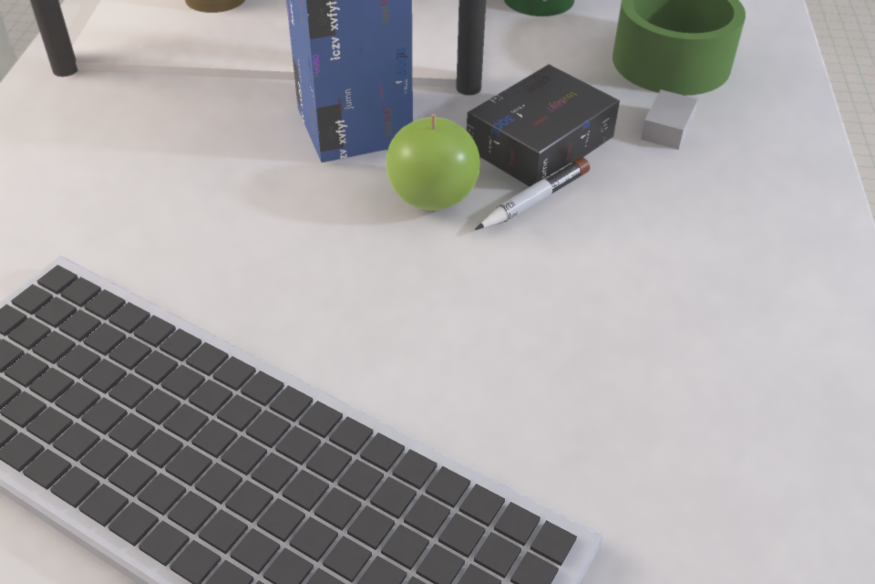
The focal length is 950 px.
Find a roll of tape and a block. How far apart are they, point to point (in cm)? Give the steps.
Roll of tape: pixel (677, 52), depth ≈ 69.9 cm
Block: pixel (669, 119), depth ≈ 67.3 cm
Difference in the image plane ≈ 5.6 cm
Depth difference = 69.9 - 67.3 = 2.6 cm
Straight-line distance = √(difference in the image plane² + depth difference²) = √(5.6² + 2.6²) = 6.2 cm
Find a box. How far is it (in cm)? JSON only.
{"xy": [542, 124], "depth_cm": 64.1}
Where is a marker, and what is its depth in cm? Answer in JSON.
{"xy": [537, 192], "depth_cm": 62.6}
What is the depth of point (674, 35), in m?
0.694
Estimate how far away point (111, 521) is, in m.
0.447
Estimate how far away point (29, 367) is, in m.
0.508
